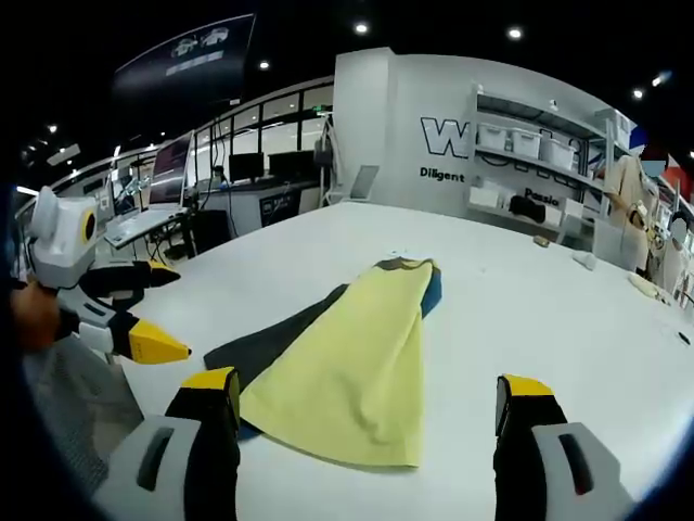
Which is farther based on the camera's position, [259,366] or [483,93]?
[483,93]

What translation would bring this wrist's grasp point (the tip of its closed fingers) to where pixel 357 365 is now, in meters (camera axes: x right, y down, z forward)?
(-0.016, 0.051, 0.118)

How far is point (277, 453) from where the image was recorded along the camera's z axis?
0.484 feet

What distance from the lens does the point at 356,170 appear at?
2.463m

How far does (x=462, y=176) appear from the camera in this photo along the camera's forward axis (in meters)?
2.281

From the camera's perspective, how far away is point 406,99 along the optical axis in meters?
2.113

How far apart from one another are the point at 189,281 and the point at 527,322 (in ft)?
2.250

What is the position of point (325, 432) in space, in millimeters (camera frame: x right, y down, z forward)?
(-33, 150, 173)

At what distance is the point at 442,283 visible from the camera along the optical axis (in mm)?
441

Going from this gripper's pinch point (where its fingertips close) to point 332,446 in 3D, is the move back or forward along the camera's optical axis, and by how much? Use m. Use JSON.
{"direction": "forward", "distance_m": 0.033}

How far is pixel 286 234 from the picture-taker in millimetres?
680

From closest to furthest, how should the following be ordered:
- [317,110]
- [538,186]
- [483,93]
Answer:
[483,93]
[538,186]
[317,110]

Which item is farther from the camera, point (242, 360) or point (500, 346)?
point (500, 346)

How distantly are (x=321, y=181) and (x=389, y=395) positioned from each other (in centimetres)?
269.3

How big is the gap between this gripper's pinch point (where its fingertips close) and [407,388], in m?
0.123

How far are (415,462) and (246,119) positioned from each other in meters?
5.234

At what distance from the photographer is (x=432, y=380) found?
0.235 metres

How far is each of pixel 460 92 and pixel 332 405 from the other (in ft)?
9.725

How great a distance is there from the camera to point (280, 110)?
3172 mm

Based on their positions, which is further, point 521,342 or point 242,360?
point 521,342

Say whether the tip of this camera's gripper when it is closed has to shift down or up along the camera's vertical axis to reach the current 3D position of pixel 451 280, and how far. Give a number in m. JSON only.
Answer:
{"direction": "up", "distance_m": 0.037}

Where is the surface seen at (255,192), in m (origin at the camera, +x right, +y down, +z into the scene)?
(-1.005, -0.751, 1.917)

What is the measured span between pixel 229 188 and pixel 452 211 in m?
2.593

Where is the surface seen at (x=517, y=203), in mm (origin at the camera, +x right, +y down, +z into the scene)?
(1417, -618, 1654)

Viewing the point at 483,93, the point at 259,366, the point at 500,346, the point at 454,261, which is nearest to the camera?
the point at 259,366

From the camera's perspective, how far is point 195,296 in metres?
0.357

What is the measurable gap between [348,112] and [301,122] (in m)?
1.431
